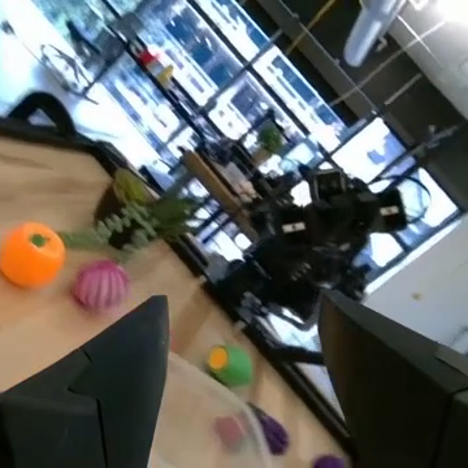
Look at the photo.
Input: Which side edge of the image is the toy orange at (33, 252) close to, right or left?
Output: Left
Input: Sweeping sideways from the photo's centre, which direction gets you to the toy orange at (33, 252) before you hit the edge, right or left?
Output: Left
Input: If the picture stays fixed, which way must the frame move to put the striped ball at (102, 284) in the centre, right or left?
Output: Left
